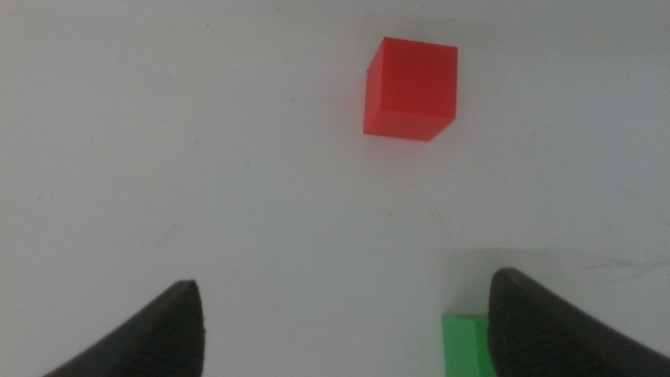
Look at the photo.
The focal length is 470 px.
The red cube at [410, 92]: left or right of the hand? Hmm, right.
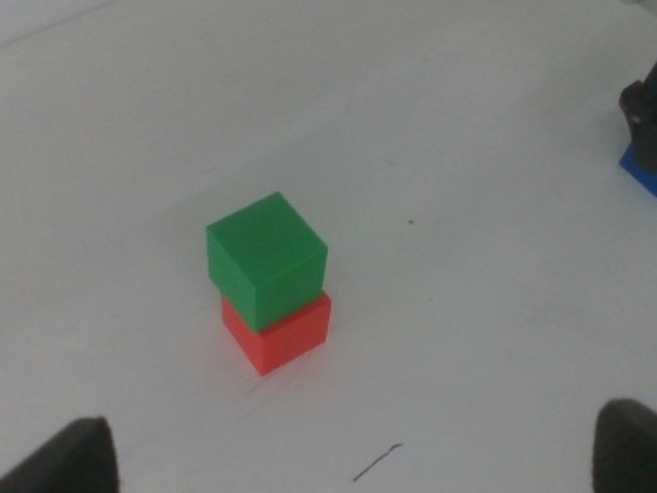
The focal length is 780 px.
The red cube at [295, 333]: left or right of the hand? Hmm, left.
